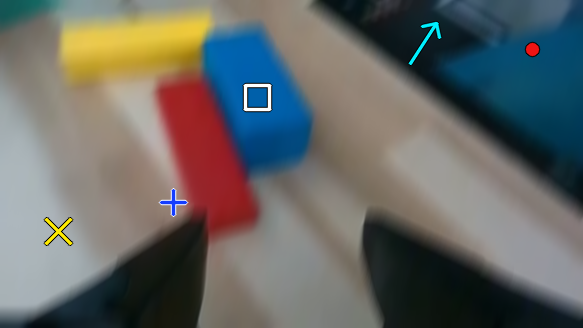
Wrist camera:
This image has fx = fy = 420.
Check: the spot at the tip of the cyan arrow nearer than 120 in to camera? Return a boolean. true
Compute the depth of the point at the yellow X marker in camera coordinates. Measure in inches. 6.0 in
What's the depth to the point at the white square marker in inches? 6.7 in
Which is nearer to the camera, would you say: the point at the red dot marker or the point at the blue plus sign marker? the point at the blue plus sign marker
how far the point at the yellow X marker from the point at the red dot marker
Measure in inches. 27.3 in
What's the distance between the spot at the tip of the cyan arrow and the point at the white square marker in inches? 70.1 in
